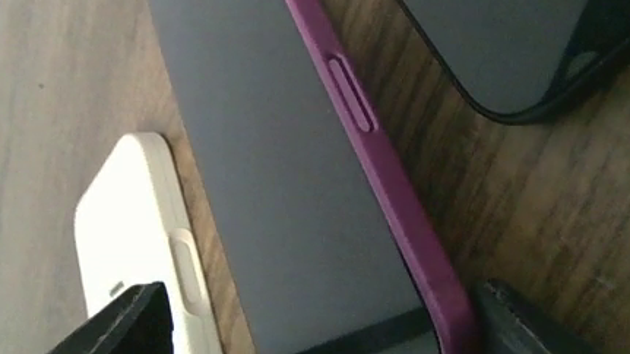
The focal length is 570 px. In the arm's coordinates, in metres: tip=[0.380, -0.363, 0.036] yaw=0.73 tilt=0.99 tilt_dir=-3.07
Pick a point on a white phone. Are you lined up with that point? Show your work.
White phone: pixel (132, 223)
Where the gripper would land if lowered straight down: (353, 308)
Offset right in the picture: about -0.109 m
Offset up in the picture: about 0.007 m
Picture right, in the arm's axes = (cos(yaw), sin(yaw)) = (cos(0.73), sin(0.73)) = (0.745, 0.667)
Picture up, in the arm's axes = (-sin(yaw), cos(yaw)) = (-0.667, 0.745)
Move = offset right * picture right + offset up * picture up = -0.109 * (0.745, 0.667) + 0.007 * (-0.667, 0.745) = (-0.086, -0.067) m
New position = tip + move = (0.380, -0.363) + (-0.086, -0.067) = (0.294, -0.430) m
Distance to move = sqrt((-0.086)^2 + (-0.067)^2) = 0.109 m
Lined up (within 0.02 m)? 0.109 >= 0.02, so no
